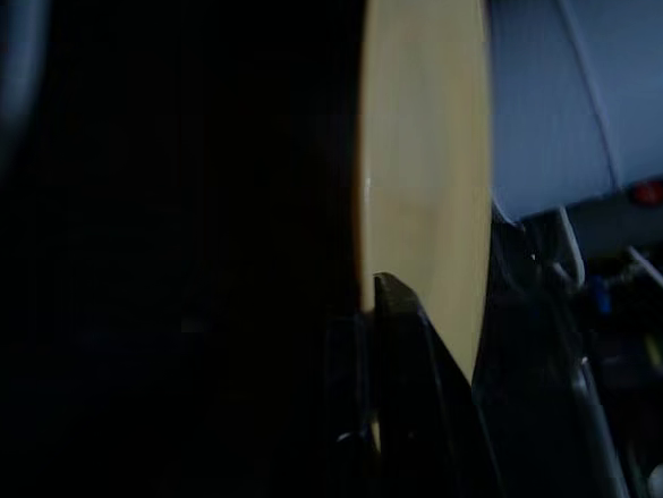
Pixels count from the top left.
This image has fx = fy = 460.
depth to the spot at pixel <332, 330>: 3 inches
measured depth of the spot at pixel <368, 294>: 4 inches
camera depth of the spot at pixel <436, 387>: 3 inches
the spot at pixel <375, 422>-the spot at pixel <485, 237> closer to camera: the spot at pixel <375, 422>
